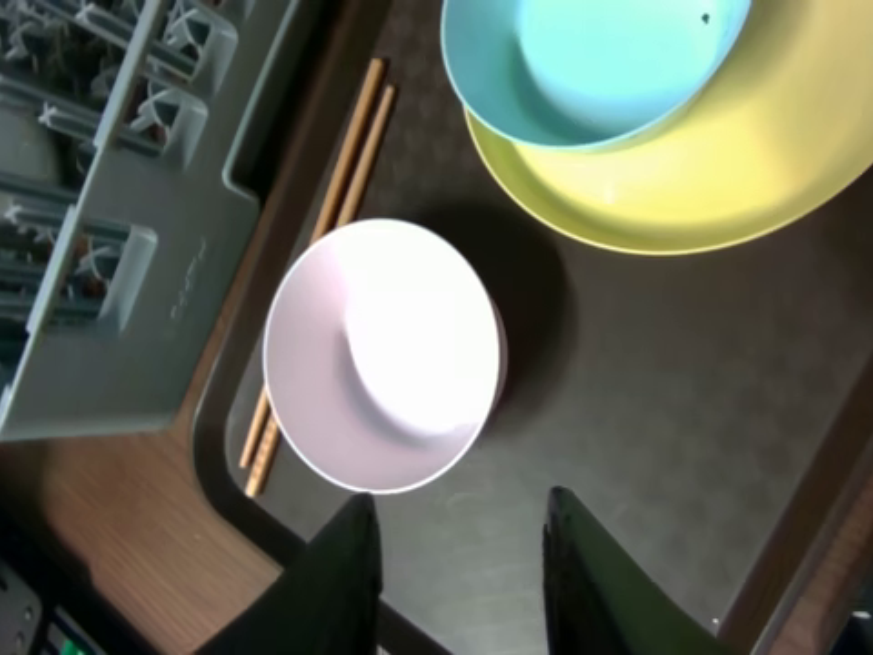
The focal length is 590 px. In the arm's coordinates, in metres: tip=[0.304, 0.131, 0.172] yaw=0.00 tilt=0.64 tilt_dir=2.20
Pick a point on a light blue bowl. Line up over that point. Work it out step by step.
Light blue bowl: pixel (590, 66)
Going straight down, the gripper lands at: (616, 433)
Offset right in the image ~ -0.007 m
Offset up in the image ~ 0.165 m
Image right, in the arm's axes = (cos(yaw), sin(yaw)) = (cos(0.00), sin(0.00)) = (1.000, 0.000)
Image up, in the arm's axes = (-sin(yaw), cos(yaw)) = (0.000, 1.000)
Move = offset right * image right + offset up * image up = -0.007 * (1.000, 0.000) + 0.165 * (0.000, 1.000) = (-0.007, 0.165) m
New position = tip + move = (0.304, 0.131) + (-0.007, 0.165) = (0.297, 0.296) m
Length of the move = sqrt((-0.007)**2 + 0.165**2) = 0.165 m
Lined up already (within 0.02 m)? 0.165 >= 0.02, so no
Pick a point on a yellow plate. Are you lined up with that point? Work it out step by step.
Yellow plate: pixel (746, 173)
Going straight down, the gripper lands at: (616, 433)
Offset right in the image ~ 0.055 m
Offset up in the image ~ 0.108 m
Image right, in the arm's axes = (cos(yaw), sin(yaw)) = (cos(0.00), sin(0.00)) = (1.000, 0.000)
Image up, in the arm's axes = (-sin(yaw), cos(yaw)) = (0.000, 1.000)
Move = offset right * image right + offset up * image up = 0.055 * (1.000, 0.000) + 0.108 * (0.000, 1.000) = (0.055, 0.108) m
New position = tip + move = (0.304, 0.131) + (0.055, 0.108) = (0.359, 0.239) m
Length of the move = sqrt(0.055**2 + 0.108**2) = 0.121 m
Lined up (within 0.02 m)? 0.121 >= 0.02, so no
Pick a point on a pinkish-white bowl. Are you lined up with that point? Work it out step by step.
Pinkish-white bowl: pixel (382, 355)
Going straight down, the gripper lands at: (616, 433)
Offset right in the image ~ -0.115 m
Offset up in the image ~ 0.035 m
Image right, in the arm's axes = (cos(yaw), sin(yaw)) = (cos(0.00), sin(0.00)) = (1.000, 0.000)
Image up, in the arm's axes = (-sin(yaw), cos(yaw)) = (0.000, 1.000)
Move = offset right * image right + offset up * image up = -0.115 * (1.000, 0.000) + 0.035 * (0.000, 1.000) = (-0.115, 0.035) m
New position = tip + move = (0.304, 0.131) + (-0.115, 0.035) = (0.189, 0.166) m
Length of the move = sqrt((-0.115)**2 + 0.035**2) = 0.120 m
Lined up (within 0.02 m)? 0.120 >= 0.02, so no
